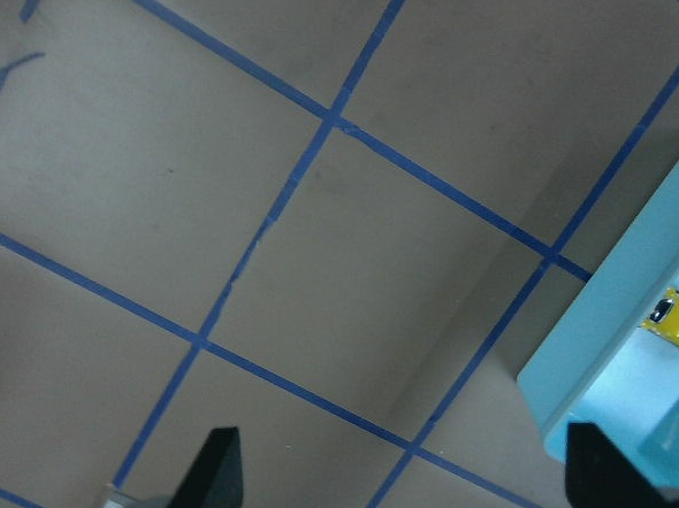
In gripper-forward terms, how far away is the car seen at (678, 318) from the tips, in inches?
12.6 in
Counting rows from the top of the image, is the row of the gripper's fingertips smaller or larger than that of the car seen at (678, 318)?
larger
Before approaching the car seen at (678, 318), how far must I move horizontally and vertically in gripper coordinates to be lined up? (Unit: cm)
27.6 cm right and 4.0 cm down
